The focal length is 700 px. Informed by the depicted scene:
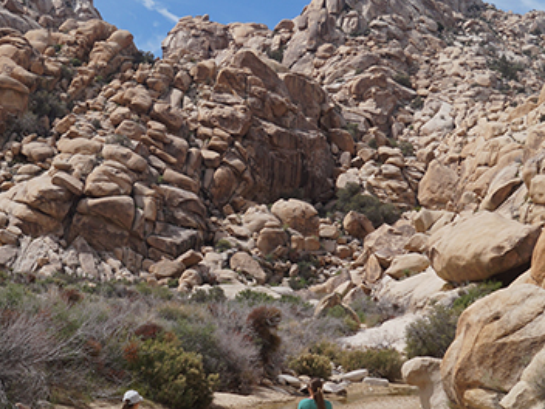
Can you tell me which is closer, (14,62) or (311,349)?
(311,349)

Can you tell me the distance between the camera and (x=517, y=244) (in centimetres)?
2351

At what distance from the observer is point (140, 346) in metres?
18.3

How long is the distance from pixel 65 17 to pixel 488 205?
196 ft

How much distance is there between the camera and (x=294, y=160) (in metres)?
53.6

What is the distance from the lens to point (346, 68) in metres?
68.5

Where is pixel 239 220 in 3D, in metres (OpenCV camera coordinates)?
(-2.40, 1.15, 47.99)

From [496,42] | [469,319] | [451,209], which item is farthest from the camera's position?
[496,42]

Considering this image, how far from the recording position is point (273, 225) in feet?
155

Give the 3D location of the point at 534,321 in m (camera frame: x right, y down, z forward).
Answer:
(3.83, 1.74, 10.64)

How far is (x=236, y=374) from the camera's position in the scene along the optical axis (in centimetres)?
2099

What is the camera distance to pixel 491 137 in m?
40.2

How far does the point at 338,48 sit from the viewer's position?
7117cm

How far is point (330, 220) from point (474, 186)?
1586cm

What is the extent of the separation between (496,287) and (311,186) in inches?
1262

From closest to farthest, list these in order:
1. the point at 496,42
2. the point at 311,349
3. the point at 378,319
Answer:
the point at 311,349 < the point at 378,319 < the point at 496,42

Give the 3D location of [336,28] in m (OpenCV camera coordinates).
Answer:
(6.37, -18.04, 74.04)

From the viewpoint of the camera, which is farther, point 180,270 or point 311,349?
point 180,270

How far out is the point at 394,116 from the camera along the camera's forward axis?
209 ft

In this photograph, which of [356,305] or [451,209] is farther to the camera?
[451,209]

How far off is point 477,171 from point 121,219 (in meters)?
20.0

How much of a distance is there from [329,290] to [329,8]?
1699 inches

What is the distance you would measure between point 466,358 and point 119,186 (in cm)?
3292
